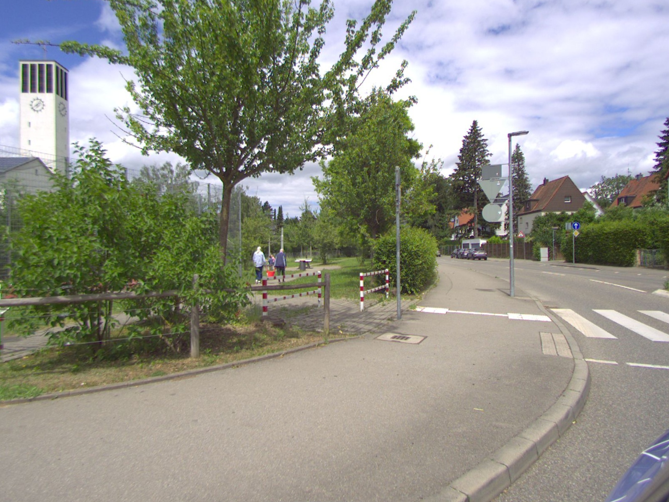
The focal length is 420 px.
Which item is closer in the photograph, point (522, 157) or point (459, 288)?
point (459, 288)

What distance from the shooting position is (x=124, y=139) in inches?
265

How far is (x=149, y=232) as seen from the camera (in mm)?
5166

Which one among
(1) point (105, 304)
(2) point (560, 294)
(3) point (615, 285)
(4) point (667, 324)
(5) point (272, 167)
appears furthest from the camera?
(3) point (615, 285)

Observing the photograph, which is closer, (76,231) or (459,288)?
(76,231)

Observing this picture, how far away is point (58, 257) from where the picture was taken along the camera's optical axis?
14.1 ft

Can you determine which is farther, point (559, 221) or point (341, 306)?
point (559, 221)

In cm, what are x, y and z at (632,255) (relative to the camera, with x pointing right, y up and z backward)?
(2085, -33, -2985)

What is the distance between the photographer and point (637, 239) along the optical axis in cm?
2949

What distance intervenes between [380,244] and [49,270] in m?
10.4

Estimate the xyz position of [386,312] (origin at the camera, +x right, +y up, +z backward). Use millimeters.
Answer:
(1205, -1384, -9784)

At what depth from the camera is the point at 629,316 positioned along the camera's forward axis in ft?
32.4

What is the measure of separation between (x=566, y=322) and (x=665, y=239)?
23824 mm

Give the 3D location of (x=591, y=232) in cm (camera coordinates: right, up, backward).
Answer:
(2098, 148, -3475)

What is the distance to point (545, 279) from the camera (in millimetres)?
19909

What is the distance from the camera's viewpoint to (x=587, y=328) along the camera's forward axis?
8394 millimetres

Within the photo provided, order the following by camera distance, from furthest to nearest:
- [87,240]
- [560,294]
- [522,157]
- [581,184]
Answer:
1. [522,157]
2. [581,184]
3. [560,294]
4. [87,240]

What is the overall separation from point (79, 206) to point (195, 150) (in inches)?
89.9

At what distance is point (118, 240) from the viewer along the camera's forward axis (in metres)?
5.82

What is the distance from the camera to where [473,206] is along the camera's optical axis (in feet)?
264

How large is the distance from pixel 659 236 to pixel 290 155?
3332cm

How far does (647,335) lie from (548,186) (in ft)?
220

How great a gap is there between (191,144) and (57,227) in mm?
2861
